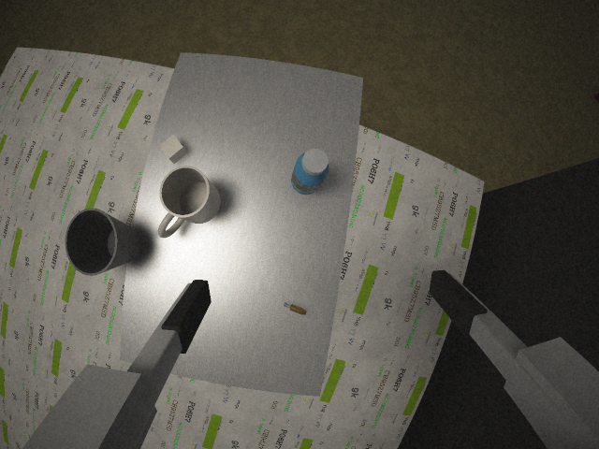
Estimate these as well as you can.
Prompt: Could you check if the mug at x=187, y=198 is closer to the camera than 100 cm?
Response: yes

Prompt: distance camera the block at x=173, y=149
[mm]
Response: 414 mm

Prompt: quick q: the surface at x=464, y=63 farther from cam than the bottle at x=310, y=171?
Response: yes

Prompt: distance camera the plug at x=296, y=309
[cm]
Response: 42.8 cm

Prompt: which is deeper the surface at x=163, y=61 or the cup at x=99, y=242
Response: the surface at x=163, y=61

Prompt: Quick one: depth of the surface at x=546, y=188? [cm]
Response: 37.7 cm

